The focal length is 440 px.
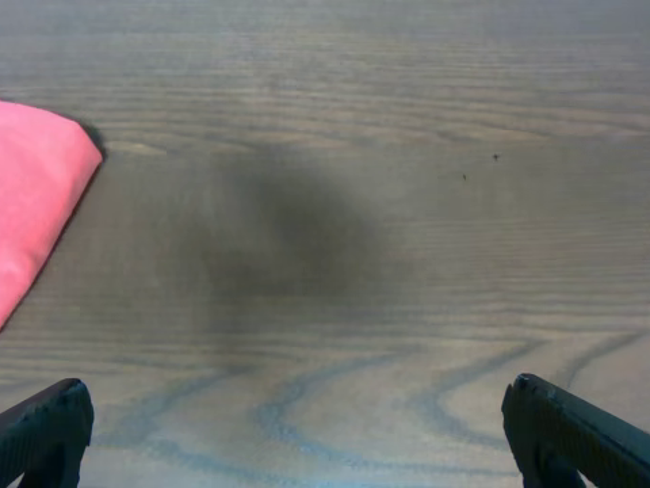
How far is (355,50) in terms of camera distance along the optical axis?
0.432 meters

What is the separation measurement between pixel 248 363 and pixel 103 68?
1.004 feet

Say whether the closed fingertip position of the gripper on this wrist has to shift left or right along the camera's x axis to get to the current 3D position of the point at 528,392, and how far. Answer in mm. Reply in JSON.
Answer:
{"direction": "right", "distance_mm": 47}

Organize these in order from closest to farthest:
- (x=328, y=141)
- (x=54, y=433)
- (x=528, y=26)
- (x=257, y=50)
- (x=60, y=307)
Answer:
1. (x=54, y=433)
2. (x=60, y=307)
3. (x=328, y=141)
4. (x=257, y=50)
5. (x=528, y=26)

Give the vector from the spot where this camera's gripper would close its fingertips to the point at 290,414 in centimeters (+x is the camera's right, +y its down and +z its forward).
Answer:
(-1.8, 8.3, 20.7)

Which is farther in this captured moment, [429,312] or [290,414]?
[429,312]

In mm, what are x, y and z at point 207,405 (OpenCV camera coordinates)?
(-81, 112, 298)

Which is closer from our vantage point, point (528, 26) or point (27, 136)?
point (27, 136)

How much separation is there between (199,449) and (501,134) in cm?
36.1

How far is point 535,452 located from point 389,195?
29.8 cm

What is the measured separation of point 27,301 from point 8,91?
205mm

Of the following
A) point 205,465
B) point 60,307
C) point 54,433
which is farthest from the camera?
point 60,307

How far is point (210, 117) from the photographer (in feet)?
1.274

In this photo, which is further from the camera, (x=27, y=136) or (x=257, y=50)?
(x=257, y=50)

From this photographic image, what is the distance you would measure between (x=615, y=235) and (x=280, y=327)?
0.290 meters

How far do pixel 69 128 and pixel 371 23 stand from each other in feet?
0.998

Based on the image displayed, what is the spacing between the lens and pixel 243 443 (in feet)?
0.955

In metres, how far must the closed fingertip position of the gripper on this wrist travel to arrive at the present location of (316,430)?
0.224

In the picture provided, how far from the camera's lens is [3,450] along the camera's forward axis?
65 mm

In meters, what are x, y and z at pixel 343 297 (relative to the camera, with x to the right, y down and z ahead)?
(0.013, 0.041, 0.337)

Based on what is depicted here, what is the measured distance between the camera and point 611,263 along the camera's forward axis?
1.215ft

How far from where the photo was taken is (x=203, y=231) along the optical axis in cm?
34.6

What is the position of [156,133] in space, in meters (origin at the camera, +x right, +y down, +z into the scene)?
(-0.148, -0.097, 0.377)

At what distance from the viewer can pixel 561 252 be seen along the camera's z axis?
36.9 cm

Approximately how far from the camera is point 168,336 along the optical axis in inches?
12.31

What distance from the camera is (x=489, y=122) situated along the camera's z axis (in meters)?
0.414

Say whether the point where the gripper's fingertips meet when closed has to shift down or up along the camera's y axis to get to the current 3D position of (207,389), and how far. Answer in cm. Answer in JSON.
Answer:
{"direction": "down", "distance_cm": 6.8}
